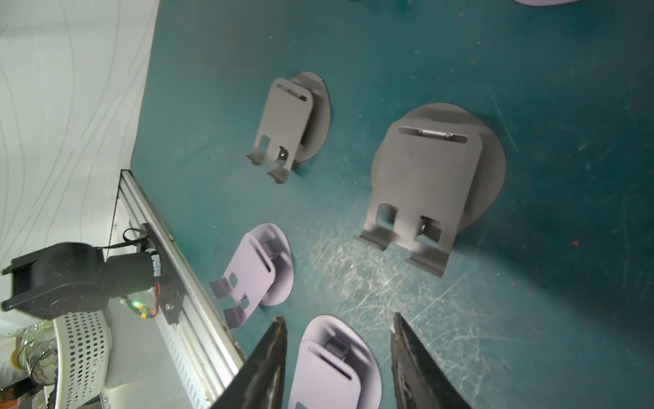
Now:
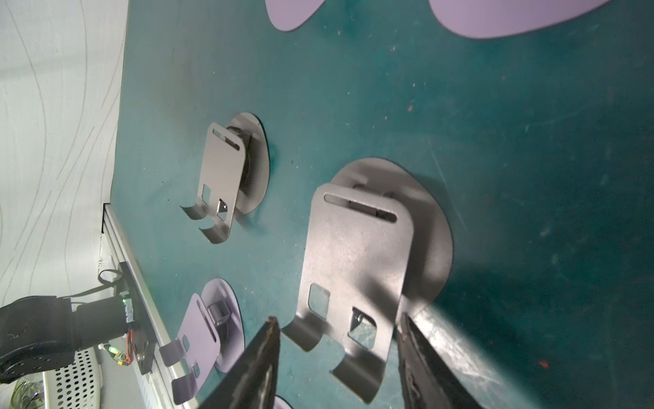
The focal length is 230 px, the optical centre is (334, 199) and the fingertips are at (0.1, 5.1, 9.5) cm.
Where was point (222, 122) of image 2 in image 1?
[286, 78]
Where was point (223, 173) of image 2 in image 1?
[286, 123]
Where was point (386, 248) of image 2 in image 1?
[455, 165]
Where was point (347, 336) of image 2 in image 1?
[413, 239]
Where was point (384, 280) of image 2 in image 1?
[452, 190]
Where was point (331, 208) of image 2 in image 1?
[405, 138]
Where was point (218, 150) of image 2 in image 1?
[282, 103]
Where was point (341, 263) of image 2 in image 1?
[410, 183]
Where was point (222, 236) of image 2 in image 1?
[282, 179]
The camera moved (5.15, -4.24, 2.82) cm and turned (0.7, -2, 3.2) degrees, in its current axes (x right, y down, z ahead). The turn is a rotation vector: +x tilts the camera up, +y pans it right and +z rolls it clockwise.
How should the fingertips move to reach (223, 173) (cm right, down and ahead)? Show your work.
In image 1: (286, 123)
Lens distortion: small
Without the rotation = (286, 123) rotated by (-0.7, 2, -3.2) degrees = (290, 129)
Parallax in x = 290 - 223 = 67 px
Pixels from centre = 290 - 334 = -44 px
Depth = (focal length * move right - pixels from centre * move ahead) / parallax = (230 * 5.15 - (-44) * 2.82) / 67 = (1184.5 - (-124.08)) / 67 = 1308.58 / 67 = 19.5 cm
Right of the camera: about -9.4 cm
Down from the camera: about -2.0 cm
From the fingertips = (right, down, depth) - fingertips = (-9.4, -2.0, 19.5) - (0.1, 5.1, 9.5) = (-9.5, -7.1, 10.0) cm
Between the fingers? no
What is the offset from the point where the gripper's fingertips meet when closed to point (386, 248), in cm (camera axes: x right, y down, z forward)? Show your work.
In image 1: (455, 165)
Lens distortion: small
Without the rotation = (455, 165) rotated by (-0.7, 2, -3.2) degrees = (463, 160)
Parallax in y = 160 - 248 = -88 px
Pixels from centre = 160 - 199 = -39 px
Depth = (focal length * move down - pixels from centre * move ahead) / parallax = (230 * (-4.24) - (-39) * 2.82) / (-88) = (-975.2 - (-109.98)) / (-88) = -865.22 / (-88) = 9.8 cm
Right of the camera = (x - centre x) * depth / focal length = (386 - 334) * 9.8 / 230 = 2.2 cm
Down from the camera = (y - centre y) * depth / focal length = (248 - 199) * 9.8 / 230 = 2.1 cm
From the fingertips = (right, down, depth) - fingertips = (2.2, 2.1, 9.8) - (0.1, 5.1, 9.5) = (2.1, -3.0, 0.3) cm
Between the fingers? no
